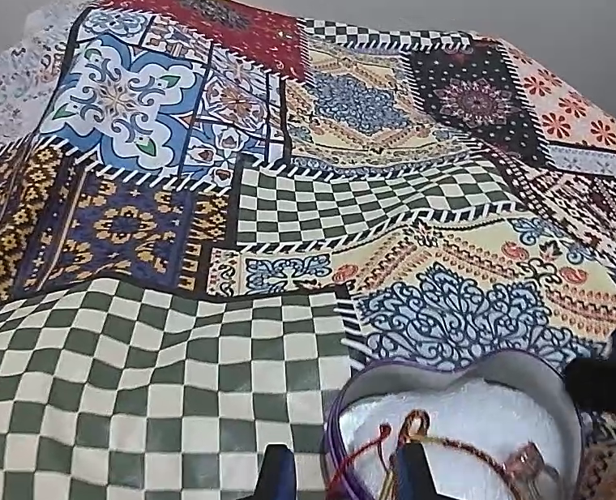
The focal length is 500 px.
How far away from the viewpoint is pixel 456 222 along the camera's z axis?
0.31 meters

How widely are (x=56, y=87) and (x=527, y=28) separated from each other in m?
1.36

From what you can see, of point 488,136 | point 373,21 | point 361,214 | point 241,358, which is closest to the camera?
point 241,358

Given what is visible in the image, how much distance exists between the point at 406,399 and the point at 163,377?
0.10 meters

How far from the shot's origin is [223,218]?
342 mm

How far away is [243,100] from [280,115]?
4.2 centimetres

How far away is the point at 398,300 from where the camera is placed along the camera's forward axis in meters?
0.24

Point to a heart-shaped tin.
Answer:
[562, 408]

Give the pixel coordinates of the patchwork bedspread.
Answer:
(87, 412)

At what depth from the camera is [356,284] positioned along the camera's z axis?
10.46 inches

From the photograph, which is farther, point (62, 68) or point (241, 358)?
point (62, 68)

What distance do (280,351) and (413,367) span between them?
6.2cm

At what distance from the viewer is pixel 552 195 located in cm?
37.3

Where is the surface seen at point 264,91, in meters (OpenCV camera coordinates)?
(-0.043, -0.153, 0.462)

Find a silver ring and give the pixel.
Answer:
[533,461]

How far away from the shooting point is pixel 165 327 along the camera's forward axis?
0.765ft

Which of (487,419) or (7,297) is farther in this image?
(7,297)

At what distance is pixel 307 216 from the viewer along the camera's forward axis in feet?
1.16

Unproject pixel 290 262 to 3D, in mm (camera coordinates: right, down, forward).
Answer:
(-10, 8, 300)

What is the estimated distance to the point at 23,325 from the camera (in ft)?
0.68
